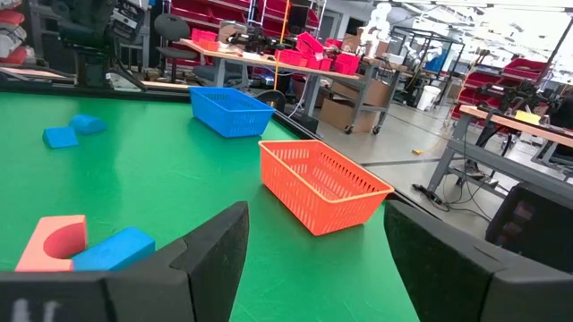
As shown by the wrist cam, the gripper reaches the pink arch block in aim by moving down.
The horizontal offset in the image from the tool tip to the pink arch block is 18 cm left.
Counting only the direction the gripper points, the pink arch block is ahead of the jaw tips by 8 cm.
